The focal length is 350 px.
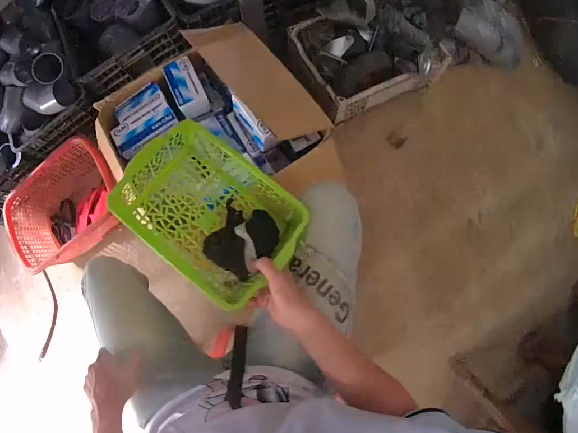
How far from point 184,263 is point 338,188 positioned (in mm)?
307

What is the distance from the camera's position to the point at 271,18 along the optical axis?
3.239 ft

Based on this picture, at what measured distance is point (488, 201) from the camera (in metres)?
1.212

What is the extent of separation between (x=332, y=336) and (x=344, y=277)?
0.112m

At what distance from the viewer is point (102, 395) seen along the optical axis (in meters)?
0.431

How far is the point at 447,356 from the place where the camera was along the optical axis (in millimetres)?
1043

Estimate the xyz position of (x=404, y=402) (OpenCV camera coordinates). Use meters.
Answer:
(0.170, 0.252, 0.411)

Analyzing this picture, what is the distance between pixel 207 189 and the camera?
0.635m

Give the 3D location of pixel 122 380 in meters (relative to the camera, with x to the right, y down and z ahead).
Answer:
(-0.268, 0.276, 0.478)

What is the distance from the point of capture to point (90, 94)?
2.836 feet

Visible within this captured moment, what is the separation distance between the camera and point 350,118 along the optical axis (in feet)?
3.814

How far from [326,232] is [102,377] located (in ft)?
1.473

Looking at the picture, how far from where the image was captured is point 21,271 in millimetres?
1070

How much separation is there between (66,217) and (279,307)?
100.5 centimetres

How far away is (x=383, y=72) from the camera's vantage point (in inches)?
37.90

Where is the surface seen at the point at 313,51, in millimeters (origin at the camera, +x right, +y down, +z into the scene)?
(93, -513, 998)

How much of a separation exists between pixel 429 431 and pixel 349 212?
1.421ft
